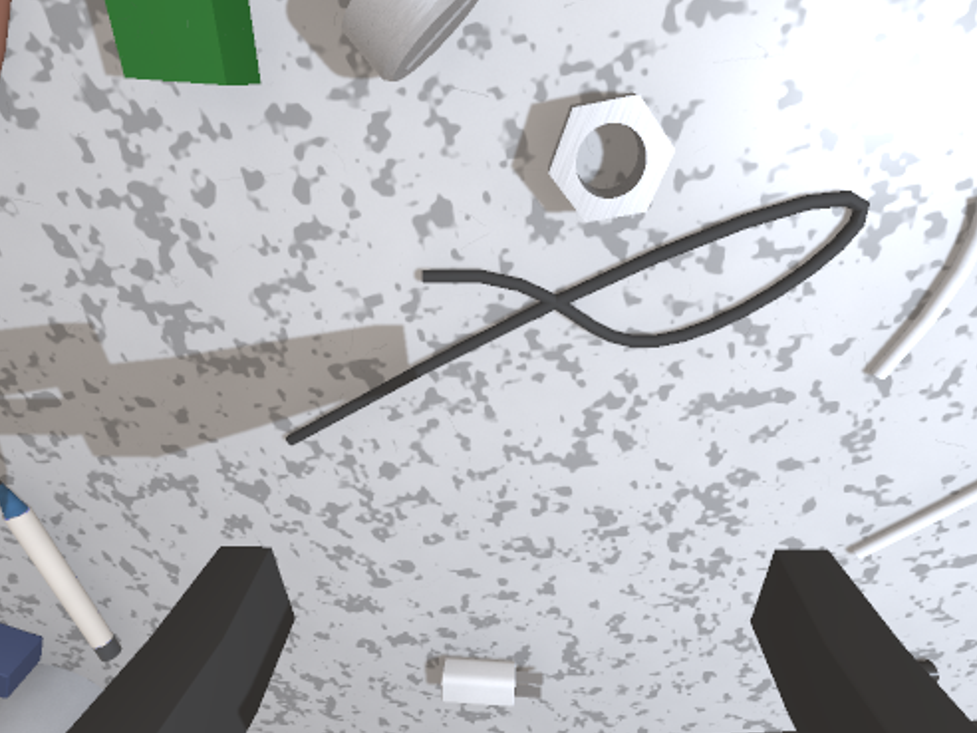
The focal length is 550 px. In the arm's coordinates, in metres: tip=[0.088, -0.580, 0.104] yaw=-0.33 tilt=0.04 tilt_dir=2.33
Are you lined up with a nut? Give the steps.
Nut: pixel (642, 173)
Spot straight below the gripper: (533, 318)
Gap right in the image: about 0.032 m
Gap up in the image: about 0.051 m
Image right, in the arm's axes = (cos(yaw), sin(yaw)) = (cos(-0.33), sin(-0.33)) = (0.946, -0.324)
Image up, in the arm's axes = (-sin(yaw), cos(yaw)) = (0.324, 0.946)
Move = gap right * image right + gap up * image up = 0.032 * (0.946, -0.324) + 0.051 * (0.324, 0.946) = (0.047, 0.038) m
New position = tip + move = (0.088, -0.580) + (0.047, 0.038) = (0.135, -0.542) m
Distance to move = sqrt(0.047^2 + 0.038^2) = 0.060 m
Lined up (within 0.02 m)? 0.060 >= 0.02, so no
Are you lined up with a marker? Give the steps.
Marker: pixel (56, 571)
Spot straight below the gripper: (533, 318)
Gap right in the image: about -0.242 m
Gap up in the image: about -0.139 m
Image right, in the arm's axes = (cos(yaw), sin(yaw)) = (cos(-0.33), sin(-0.33)) = (0.946, -0.324)
Image up, in the arm's axes = (-sin(yaw), cos(yaw)) = (0.324, 0.946)
Move = gap right * image right + gap up * image up = -0.242 * (0.946, -0.324) + (-0.139) * (0.324, 0.946) = (-0.274, -0.053) m
New position = tip + move = (0.088, -0.580) + (-0.274, -0.053) = (-0.186, -0.633) m
Distance to move = sqrt((-0.274)^2 + (-0.053)^2) = 0.279 m
Lined up (within 0.02 m)? 0.279 >= 0.02, so no
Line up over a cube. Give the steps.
Cube: pixel (0, 660)
Spot straight below the gripper: (533, 318)
Gap right in the image: about -0.295 m
Gap up in the image: about -0.201 m
Image right, in the arm's axes = (cos(yaw), sin(yaw)) = (cos(-0.33), sin(-0.33)) = (0.946, -0.324)
Image up, in the arm's axes = (-sin(yaw), cos(yaw)) = (0.324, 0.946)
Move = gap right * image right + gap up * image up = -0.295 * (0.946, -0.324) + (-0.201) * (0.324, 0.946) = (-0.344, -0.095) m
New position = tip + move = (0.088, -0.580) + (-0.344, -0.095) = (-0.256, -0.675) m
Distance to move = sqrt((-0.344)^2 + (-0.095)^2) = 0.357 m
Lined up before the move (within 0.02 m)? 0.357 >= 0.02, so no
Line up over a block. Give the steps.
Block: pixel (181, 30)
Spot straight below the gripper: (533, 318)
Gap right in the image: about -0.095 m
Gap up in the image: about 0.088 m
Image right, in the arm's axes = (cos(yaw), sin(yaw)) = (cos(-0.33), sin(-0.33)) = (0.946, -0.324)
Image up, in the arm's axes = (-sin(yaw), cos(yaw)) = (0.324, 0.946)
Move = gap right * image right + gap up * image up = -0.095 * (0.946, -0.324) + 0.088 * (0.324, 0.946) = (-0.061, 0.114) m
New position = tip + move = (0.088, -0.580) + (-0.061, 0.114) = (0.027, -0.466) m
Distance to move = sqrt((-0.061)^2 + 0.114^2) = 0.129 m
Lined up before the move (within 0.02 m)? 0.129 >= 0.02, so no
